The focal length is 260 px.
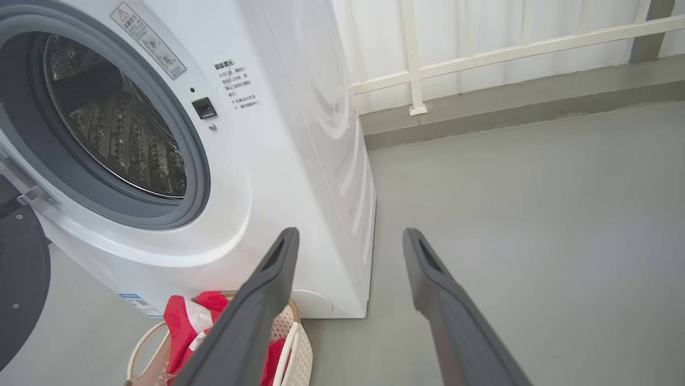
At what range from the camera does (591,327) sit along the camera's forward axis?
44.0 centimetres

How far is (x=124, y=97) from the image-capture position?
671 mm

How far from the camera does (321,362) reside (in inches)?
20.77

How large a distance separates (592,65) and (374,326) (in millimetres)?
1459

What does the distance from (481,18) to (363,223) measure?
0.985 metres

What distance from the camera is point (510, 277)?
21.80 inches

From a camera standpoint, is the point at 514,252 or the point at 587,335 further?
the point at 514,252

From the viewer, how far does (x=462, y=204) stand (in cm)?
76.4

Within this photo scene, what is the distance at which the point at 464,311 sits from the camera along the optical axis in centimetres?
7.1

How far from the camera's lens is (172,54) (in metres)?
0.275

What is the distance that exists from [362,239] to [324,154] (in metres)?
0.255

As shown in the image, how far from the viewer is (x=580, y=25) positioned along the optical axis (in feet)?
2.973

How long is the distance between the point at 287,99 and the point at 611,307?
2.135 ft

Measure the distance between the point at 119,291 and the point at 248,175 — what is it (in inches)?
22.30

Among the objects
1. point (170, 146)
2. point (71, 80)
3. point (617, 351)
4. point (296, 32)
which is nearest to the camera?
point (296, 32)

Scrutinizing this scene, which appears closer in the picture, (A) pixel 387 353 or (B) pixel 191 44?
(B) pixel 191 44

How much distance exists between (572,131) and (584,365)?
837 millimetres

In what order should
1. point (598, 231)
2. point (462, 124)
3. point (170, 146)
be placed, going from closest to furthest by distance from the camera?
point (598, 231) → point (170, 146) → point (462, 124)

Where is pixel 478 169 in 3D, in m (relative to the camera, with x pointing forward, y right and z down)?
(0.869, 0.458, -0.155)

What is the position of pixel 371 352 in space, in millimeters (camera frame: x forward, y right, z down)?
(517, 59, 270)

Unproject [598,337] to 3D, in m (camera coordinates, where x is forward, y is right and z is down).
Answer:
(0.426, 0.441, 0.208)

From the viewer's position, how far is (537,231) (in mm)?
623

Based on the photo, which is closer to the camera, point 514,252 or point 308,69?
point 308,69
